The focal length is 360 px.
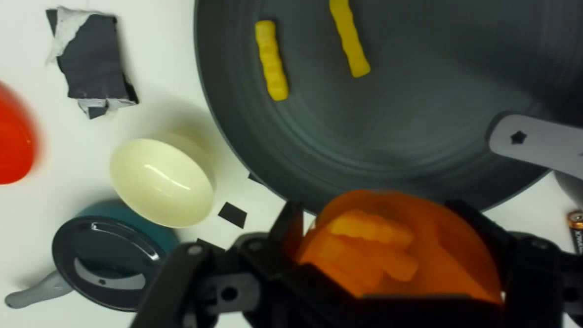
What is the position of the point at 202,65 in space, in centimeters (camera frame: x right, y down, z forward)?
(-5.5, -6.1, 22.7)

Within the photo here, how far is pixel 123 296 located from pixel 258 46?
0.818 feet

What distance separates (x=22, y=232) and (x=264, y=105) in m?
0.283

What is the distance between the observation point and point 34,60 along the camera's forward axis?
0.277 metres

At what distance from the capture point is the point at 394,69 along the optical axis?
9.57 inches

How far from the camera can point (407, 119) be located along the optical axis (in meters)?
0.256

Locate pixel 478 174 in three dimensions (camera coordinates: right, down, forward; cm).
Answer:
(13.0, 0.7, 24.8)

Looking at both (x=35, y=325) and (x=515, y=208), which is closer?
(x=515, y=208)

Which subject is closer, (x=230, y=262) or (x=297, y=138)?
(x=230, y=262)

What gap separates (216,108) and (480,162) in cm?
18.5

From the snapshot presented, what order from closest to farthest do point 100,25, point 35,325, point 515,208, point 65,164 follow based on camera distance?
point 100,25 → point 515,208 → point 65,164 → point 35,325

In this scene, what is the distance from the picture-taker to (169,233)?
1.058 feet

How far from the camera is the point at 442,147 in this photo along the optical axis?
0.259 metres

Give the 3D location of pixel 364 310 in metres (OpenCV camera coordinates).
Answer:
(0.017, 0.033, 0.081)

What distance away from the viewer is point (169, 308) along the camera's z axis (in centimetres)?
9.0

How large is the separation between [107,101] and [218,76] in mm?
99

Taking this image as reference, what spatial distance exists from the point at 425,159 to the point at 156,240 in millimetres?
225

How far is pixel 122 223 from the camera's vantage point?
29.3 centimetres

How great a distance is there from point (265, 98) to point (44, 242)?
27.4cm

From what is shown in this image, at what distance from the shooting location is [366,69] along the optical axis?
23.6cm

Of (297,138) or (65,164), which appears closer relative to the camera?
(297,138)

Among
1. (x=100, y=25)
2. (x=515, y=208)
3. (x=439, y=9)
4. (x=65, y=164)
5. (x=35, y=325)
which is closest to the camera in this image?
(x=439, y=9)

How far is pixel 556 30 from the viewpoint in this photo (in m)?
0.213
